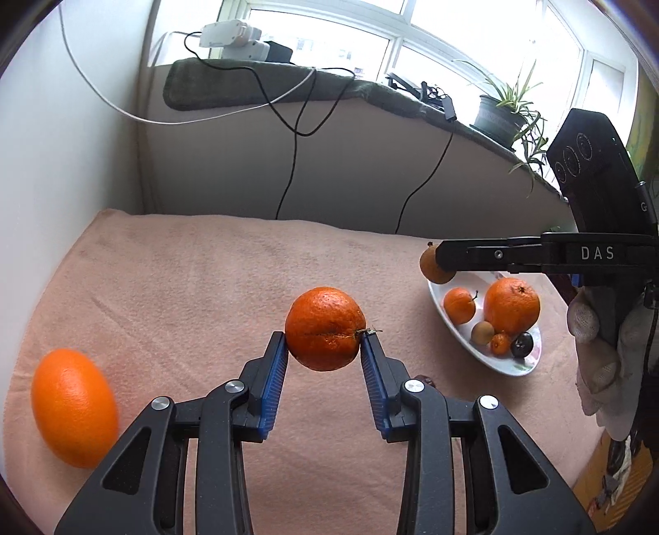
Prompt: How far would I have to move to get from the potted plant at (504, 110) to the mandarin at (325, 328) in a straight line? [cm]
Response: Around 65.8 cm.

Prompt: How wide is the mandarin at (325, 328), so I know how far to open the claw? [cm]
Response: Around 3.4 cm.

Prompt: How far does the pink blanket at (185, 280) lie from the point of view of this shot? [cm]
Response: Around 20.1 cm.

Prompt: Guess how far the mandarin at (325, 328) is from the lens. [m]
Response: Around 0.106 m.

